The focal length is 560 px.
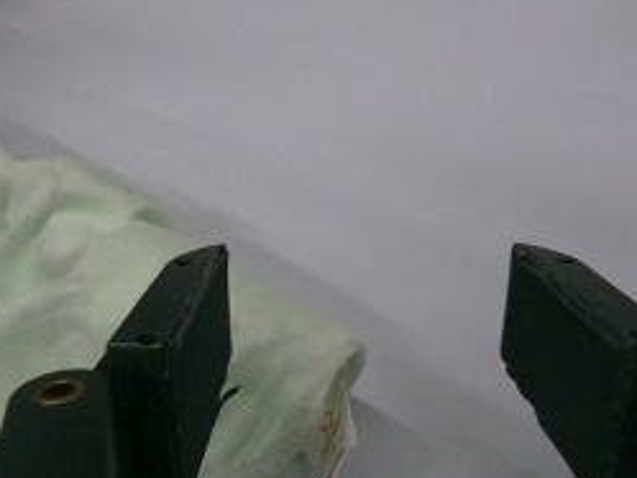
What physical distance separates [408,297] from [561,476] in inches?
2.26

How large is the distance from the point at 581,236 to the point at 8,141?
22.0 centimetres

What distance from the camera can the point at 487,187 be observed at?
0.572 feet

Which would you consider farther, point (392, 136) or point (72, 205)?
point (392, 136)

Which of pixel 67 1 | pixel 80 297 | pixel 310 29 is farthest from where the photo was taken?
pixel 67 1

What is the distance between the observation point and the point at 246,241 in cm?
17.7

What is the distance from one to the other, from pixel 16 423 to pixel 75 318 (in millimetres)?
59

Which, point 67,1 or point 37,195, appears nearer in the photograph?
point 37,195

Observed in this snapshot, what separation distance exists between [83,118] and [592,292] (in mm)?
213

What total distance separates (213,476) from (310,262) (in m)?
0.084

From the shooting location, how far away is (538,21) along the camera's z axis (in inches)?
8.75

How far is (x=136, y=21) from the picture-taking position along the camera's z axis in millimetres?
275

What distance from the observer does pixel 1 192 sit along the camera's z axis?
155 millimetres

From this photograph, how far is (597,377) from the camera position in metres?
0.073

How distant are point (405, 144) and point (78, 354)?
4.90 inches

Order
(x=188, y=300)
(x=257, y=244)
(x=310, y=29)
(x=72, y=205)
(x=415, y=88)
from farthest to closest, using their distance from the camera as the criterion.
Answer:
(x=310, y=29) → (x=415, y=88) → (x=257, y=244) → (x=72, y=205) → (x=188, y=300)

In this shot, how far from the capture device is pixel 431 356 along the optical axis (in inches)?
5.64

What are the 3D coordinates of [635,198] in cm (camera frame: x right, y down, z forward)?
(9.3, -1.2, 16.3)

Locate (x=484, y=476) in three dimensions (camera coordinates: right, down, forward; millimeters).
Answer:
(37, 54, 124)

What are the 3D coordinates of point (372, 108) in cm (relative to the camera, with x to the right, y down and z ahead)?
(2.0, -4.8, 20.6)

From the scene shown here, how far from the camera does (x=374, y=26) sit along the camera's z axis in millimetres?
238

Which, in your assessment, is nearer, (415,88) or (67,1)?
(415,88)

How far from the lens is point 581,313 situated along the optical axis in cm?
7.7
